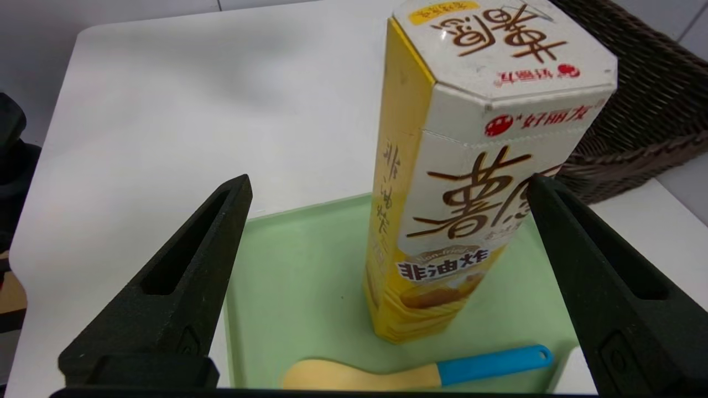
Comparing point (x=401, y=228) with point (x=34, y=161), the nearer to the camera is point (x=401, y=228).
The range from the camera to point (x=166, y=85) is 44.6 cm.
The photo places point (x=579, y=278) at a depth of 8.7 cm.
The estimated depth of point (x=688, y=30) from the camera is 31.8 cm.
